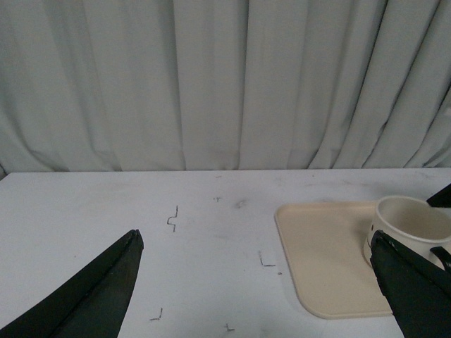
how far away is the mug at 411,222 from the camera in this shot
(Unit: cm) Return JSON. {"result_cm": 39.8}
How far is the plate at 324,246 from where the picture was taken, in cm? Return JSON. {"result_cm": 43.4}
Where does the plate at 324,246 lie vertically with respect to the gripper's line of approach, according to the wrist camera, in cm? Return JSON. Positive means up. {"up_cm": -24.7}
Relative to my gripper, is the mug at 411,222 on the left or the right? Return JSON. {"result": "right"}
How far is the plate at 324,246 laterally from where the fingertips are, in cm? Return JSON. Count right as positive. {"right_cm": 14.6}
